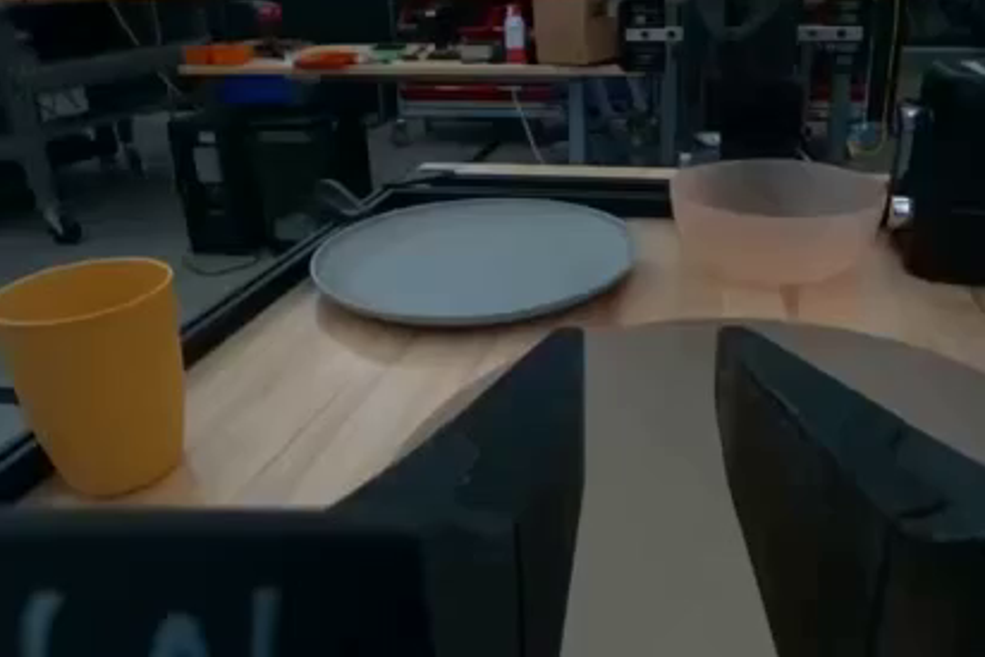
Q: Give the straight-line distance between the orange cup at (80, 321) and the tool tip. Use centimeters.
A: 33.3
